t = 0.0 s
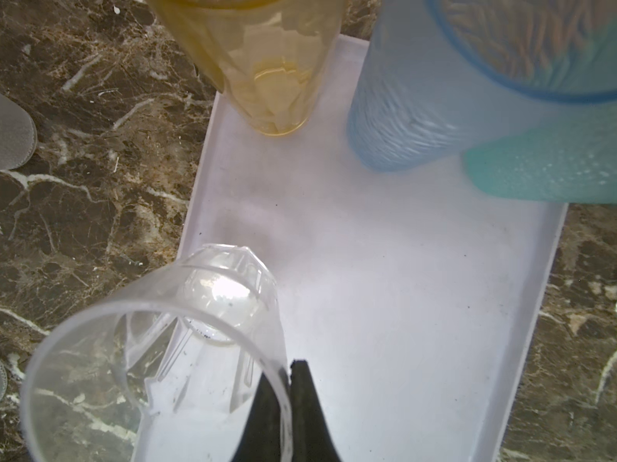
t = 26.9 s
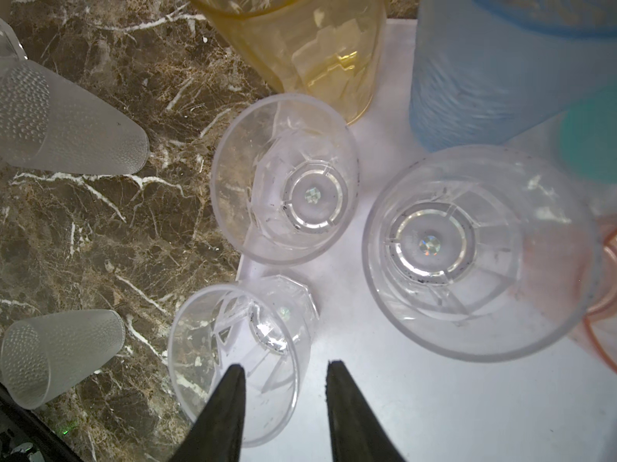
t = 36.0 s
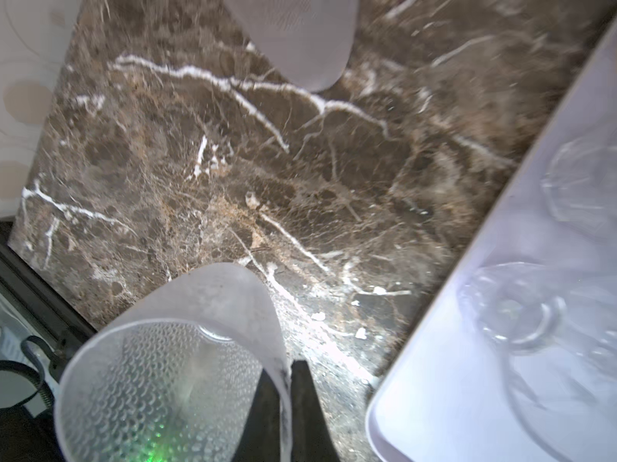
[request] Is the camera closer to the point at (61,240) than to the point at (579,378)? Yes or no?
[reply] no
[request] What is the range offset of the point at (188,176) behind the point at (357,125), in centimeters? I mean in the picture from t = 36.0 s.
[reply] 3.5 centimeters
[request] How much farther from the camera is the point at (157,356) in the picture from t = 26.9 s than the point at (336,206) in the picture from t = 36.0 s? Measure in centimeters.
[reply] 3.7 centimeters
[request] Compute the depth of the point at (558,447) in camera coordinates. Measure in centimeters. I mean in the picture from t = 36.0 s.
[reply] 20.6 centimeters
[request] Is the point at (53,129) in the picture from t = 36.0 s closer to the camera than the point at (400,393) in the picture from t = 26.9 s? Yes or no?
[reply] no
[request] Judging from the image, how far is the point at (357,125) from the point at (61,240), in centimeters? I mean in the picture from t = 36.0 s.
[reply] 37.6 centimeters
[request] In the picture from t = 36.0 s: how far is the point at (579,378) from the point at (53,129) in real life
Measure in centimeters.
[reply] 56.3 centimeters
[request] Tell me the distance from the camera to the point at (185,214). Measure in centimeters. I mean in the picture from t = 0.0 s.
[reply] 20.6 centimeters
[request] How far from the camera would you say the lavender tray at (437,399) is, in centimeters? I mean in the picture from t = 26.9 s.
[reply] 19.8 centimeters
